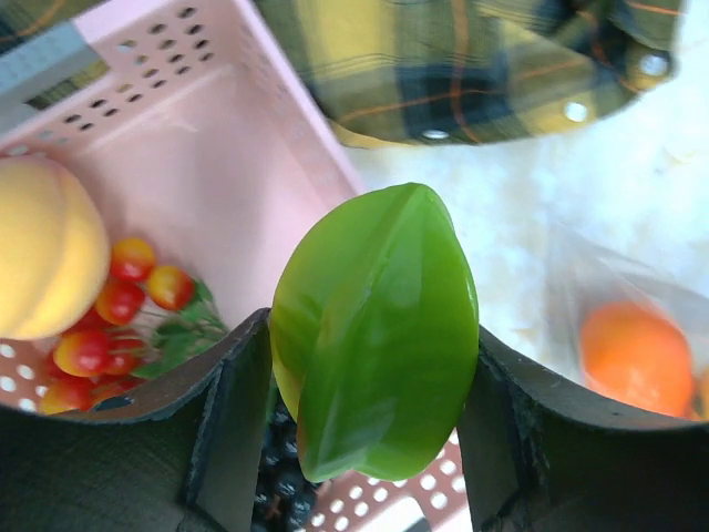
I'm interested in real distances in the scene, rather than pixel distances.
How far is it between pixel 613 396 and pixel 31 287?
0.33 m

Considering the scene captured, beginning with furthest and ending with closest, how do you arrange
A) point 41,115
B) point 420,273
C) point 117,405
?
point 41,115 → point 420,273 → point 117,405

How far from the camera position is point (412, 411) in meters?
0.10

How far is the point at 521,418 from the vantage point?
0.257 feet

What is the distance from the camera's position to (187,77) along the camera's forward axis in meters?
0.24

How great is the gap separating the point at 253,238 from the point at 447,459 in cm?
17.8

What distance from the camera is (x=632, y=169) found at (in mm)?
320

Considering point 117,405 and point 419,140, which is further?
point 419,140

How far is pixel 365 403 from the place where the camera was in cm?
9.9

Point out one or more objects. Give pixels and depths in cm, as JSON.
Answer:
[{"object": "pink basket", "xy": [222, 100], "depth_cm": 25.5}, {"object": "orange ball", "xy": [637, 355], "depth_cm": 27.2}]

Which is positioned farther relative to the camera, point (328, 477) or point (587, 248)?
point (587, 248)

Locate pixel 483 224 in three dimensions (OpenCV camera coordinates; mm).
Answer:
(86, -29, 301)

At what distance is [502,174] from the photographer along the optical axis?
0.30m

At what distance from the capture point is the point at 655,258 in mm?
333

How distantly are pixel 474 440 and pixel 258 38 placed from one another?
0.18m

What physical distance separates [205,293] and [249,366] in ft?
0.52

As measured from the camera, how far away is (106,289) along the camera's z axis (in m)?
0.23

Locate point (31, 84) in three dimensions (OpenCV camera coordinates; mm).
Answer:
(-130, -72, 169)
